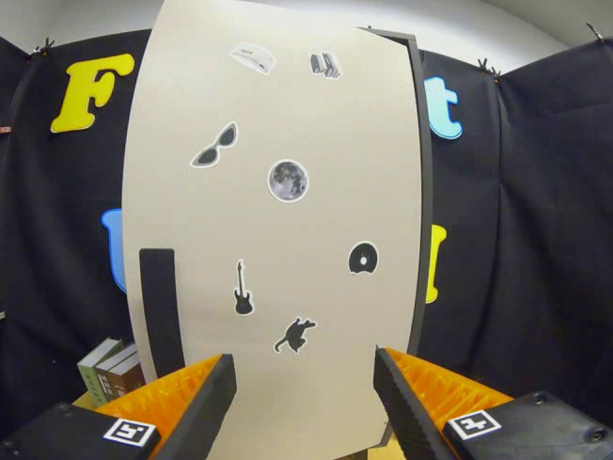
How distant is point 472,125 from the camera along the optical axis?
1.042 meters

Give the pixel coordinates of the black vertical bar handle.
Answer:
(159, 309)

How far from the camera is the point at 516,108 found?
0.962m

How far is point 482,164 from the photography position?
1.067 meters

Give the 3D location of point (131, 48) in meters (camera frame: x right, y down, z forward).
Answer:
(-0.529, -0.632, 0.664)

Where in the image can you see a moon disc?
[288,181]

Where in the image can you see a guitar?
[242, 293]

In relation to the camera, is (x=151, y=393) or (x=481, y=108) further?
(x=481, y=108)

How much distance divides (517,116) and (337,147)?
113.4 cm

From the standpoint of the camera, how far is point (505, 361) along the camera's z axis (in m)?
0.993

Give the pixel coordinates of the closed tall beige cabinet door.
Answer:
(275, 253)

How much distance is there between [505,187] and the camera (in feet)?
3.541

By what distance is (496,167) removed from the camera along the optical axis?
108.3 cm

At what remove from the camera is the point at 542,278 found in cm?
89.6

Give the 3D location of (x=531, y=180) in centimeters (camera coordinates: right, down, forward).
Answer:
(86.3, -21.6, 93.8)

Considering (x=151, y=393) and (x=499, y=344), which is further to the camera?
(x=499, y=344)

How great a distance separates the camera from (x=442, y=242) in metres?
1.077

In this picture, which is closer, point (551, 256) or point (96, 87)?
point (96, 87)

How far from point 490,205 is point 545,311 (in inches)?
21.25

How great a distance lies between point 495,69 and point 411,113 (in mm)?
1207

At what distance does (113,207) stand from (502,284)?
1.404 m
